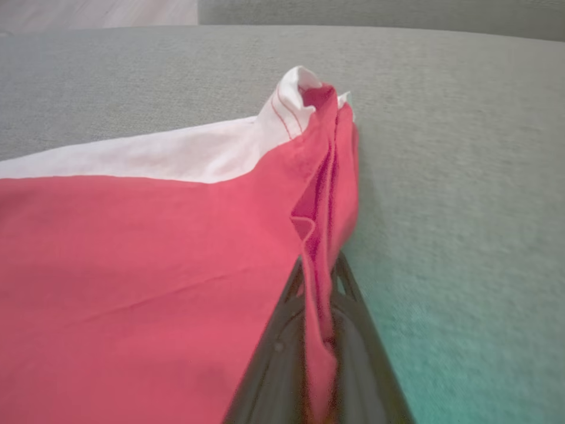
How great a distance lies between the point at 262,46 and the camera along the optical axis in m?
0.225

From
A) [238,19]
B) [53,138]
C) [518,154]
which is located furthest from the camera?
[238,19]

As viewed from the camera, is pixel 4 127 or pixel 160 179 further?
pixel 4 127

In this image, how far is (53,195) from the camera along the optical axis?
0.154 meters

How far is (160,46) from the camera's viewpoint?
0.259 metres

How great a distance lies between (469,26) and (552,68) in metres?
0.164

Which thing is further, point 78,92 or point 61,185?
point 78,92

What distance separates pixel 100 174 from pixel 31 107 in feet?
0.448

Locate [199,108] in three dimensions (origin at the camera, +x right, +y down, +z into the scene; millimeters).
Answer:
(-52, -66, 198)

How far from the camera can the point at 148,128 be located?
197 millimetres

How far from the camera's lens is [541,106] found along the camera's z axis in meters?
0.150

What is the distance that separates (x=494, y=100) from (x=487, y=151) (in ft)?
0.132

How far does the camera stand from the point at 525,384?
0.297 ft

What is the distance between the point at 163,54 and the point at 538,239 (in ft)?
0.917

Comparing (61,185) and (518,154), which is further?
(61,185)

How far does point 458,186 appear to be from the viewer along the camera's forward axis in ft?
0.437

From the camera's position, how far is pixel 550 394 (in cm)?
8.7

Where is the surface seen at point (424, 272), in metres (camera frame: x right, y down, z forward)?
(0.061, 0.026, 0.117)

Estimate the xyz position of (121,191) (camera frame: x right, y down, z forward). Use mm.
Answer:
(-78, -10, 152)

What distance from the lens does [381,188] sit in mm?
141

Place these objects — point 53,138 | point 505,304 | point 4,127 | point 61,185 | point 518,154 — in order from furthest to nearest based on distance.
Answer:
point 4,127, point 53,138, point 61,185, point 518,154, point 505,304

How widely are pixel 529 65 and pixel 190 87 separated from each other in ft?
0.732

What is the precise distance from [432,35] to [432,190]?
0.139 metres
